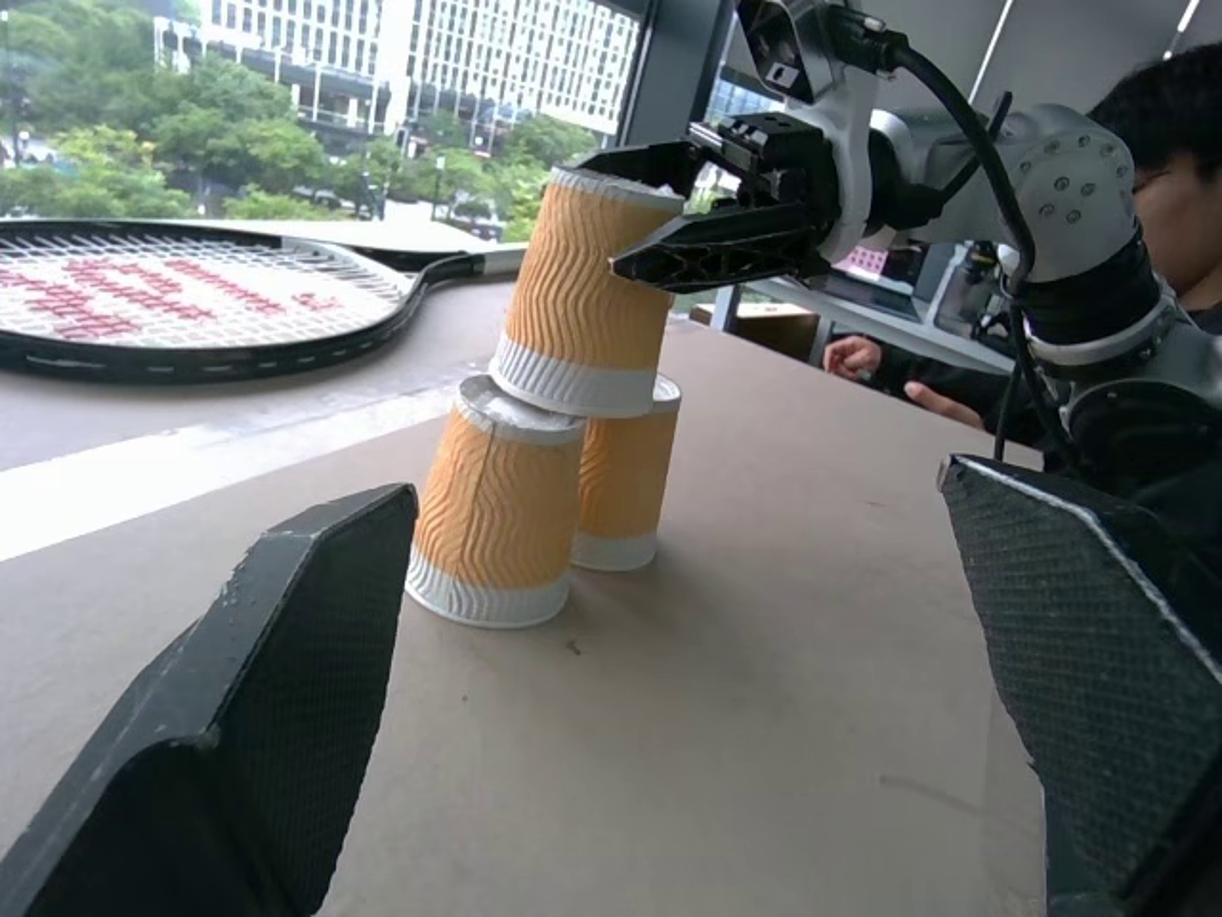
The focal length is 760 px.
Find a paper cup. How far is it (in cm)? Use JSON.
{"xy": [499, 511], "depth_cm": 28.8}
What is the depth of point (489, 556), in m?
0.291
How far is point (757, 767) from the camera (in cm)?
26.2
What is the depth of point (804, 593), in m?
0.383
